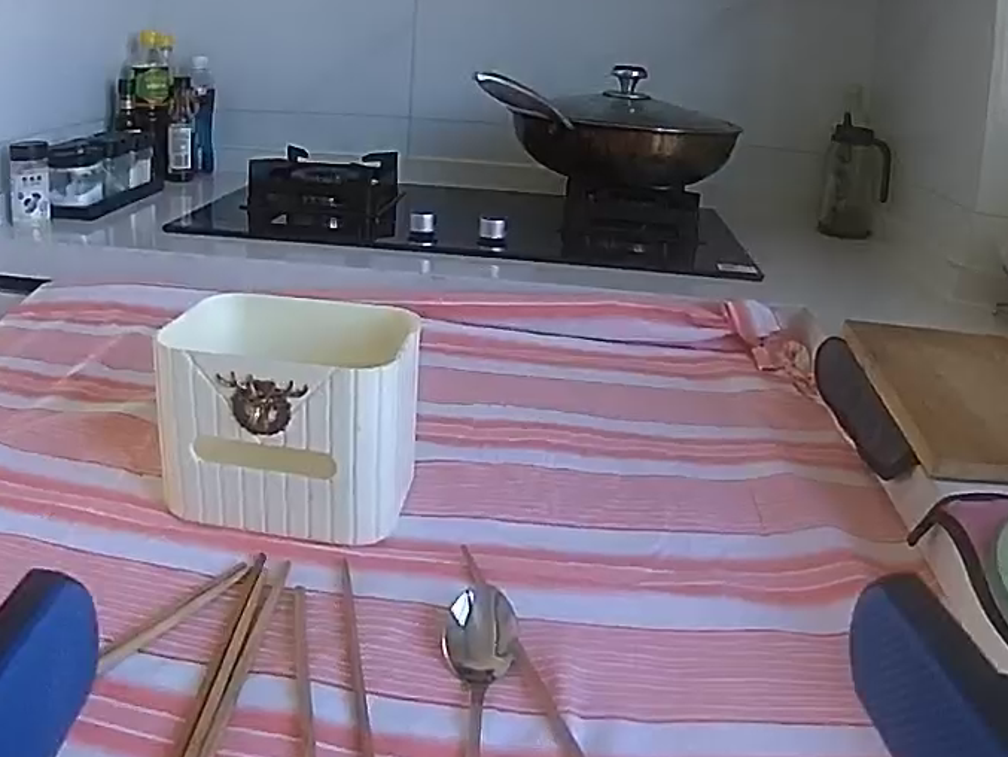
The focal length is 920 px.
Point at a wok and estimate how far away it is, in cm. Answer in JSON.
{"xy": [614, 137], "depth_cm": 111.4}
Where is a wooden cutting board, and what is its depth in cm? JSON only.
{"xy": [977, 406], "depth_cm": 64.7}
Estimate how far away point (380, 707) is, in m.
0.430
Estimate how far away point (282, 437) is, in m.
0.558
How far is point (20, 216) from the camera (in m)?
1.111
